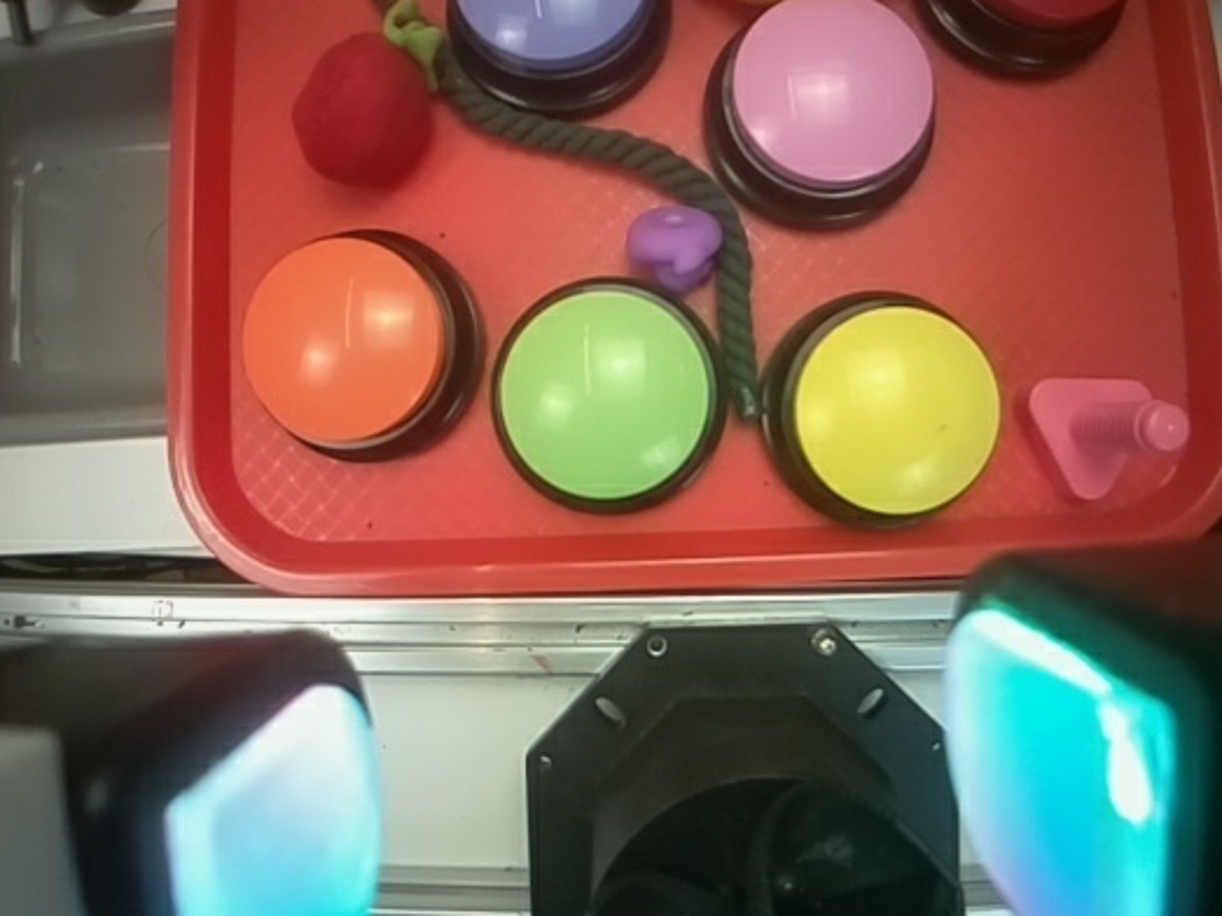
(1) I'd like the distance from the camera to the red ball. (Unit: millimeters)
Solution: 252 mm.
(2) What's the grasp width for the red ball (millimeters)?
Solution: 44 mm.
